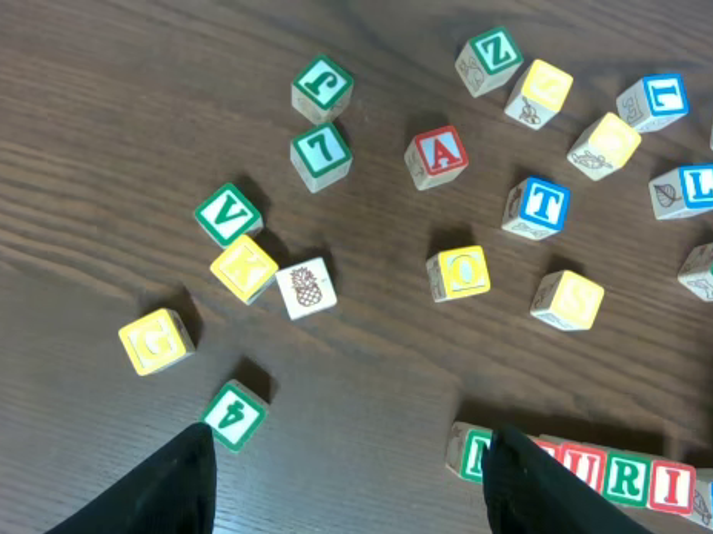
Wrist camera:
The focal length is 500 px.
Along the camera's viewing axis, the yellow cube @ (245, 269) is 30.0cm out.
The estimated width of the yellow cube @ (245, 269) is 3.3cm.
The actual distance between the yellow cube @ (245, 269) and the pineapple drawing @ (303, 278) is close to 3.5cm.
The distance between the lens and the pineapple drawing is 30.2cm.
